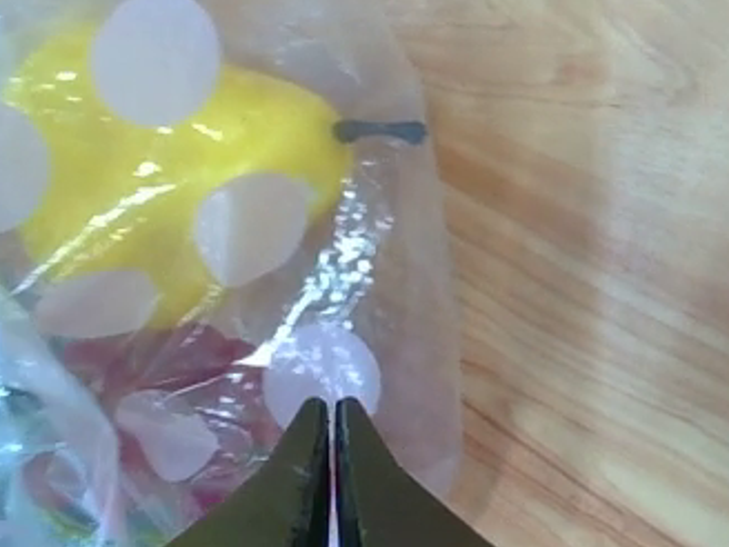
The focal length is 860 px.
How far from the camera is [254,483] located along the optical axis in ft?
0.33

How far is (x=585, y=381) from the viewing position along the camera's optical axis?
218mm

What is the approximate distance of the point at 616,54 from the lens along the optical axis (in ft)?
0.68

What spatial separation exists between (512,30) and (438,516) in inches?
6.24

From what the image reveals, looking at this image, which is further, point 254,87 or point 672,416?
point 672,416

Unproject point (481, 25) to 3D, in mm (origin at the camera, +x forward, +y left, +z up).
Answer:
(225, -30, 64)

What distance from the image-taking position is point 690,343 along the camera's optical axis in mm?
202

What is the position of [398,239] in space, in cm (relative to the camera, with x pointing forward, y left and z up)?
(22.2, -0.9, 0.9)

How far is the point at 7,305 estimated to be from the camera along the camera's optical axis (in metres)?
0.18

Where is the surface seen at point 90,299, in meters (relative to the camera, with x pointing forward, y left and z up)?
(0.179, 0.058, -0.005)

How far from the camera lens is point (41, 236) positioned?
0.577ft

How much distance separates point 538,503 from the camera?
0.23 metres

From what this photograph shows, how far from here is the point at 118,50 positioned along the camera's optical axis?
0.17m

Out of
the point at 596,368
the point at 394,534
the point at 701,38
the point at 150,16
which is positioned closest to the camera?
the point at 394,534

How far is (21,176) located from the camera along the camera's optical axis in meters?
0.17

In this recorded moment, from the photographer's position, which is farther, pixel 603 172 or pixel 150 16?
pixel 603 172

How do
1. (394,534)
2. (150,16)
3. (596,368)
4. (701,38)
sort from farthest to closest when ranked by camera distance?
(596,368) > (701,38) > (150,16) > (394,534)

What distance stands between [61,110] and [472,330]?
12.1 cm

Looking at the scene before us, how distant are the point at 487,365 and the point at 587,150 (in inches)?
2.47

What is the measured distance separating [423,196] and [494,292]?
0.104 feet

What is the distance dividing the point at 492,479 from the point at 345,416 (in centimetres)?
11.8

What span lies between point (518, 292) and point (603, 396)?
0.112ft

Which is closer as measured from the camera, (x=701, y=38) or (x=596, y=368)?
(x=701, y=38)
